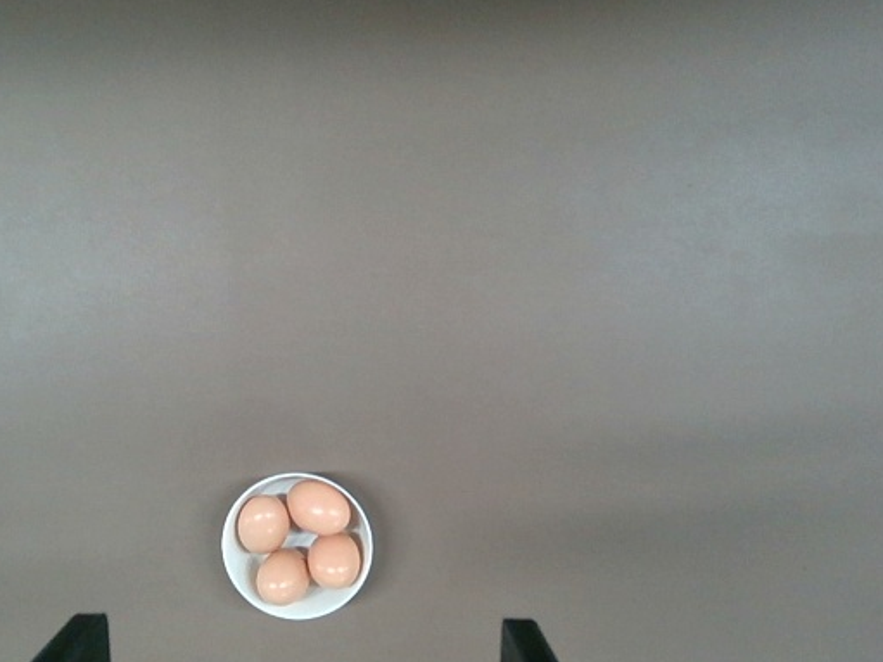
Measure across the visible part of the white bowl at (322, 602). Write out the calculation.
True span ≈ 11.8 cm
Edge pixels: (244, 493), (349, 598)
Apparent span = √((349 − 244)² + (598 − 493)²) = 148 px
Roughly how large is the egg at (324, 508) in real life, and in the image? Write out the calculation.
True span ≈ 4.8 cm
Edge pixels: (289, 508), (349, 508)
Apparent span = 349 − 289 = 60 px
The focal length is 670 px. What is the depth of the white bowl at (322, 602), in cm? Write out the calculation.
Distance = focal length × true span / apparent span = 670 × 11.8 / 148 = 53.4 cm
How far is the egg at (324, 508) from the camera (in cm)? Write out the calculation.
Distance = focal length × true span / apparent span = 670 × 4.8 / 60 = 53.6 cm
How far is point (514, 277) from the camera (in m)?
0.544
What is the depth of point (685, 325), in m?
0.545
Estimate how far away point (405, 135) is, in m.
0.535
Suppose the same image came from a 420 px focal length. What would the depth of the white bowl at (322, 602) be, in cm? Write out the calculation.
Distance = focal length × true span / apparent span = 420 × 11.8 / 148 = 33.5 cm
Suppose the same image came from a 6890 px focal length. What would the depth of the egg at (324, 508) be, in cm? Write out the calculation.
Distance = focal length × true span / apparent span = 6890 × 4.8 / 60 = 551.2 cm
